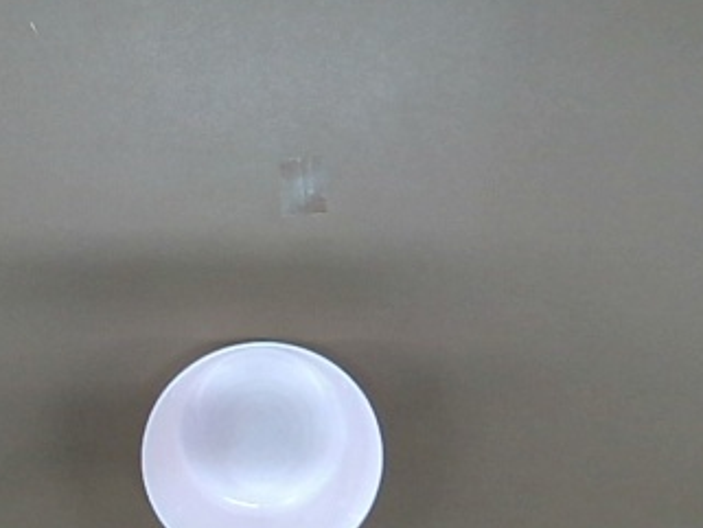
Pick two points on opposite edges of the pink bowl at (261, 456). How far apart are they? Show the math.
Actual span ~ 12.3 cm
Opposite edges: (141, 457), (384, 457)
Span in pixels = 384 - 141 = 243 px
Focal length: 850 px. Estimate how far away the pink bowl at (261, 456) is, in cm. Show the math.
Distance = focal length * actual span / span in pixels = 850 * 12.3 / 243 = 43.0 cm
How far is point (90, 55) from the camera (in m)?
0.439
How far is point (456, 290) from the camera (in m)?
0.456
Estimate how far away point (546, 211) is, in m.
0.451
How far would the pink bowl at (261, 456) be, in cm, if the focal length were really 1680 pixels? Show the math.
Distance = focal length * actual span / span in pixels = 1680 * 12.3 / 243 = 85.0 cm
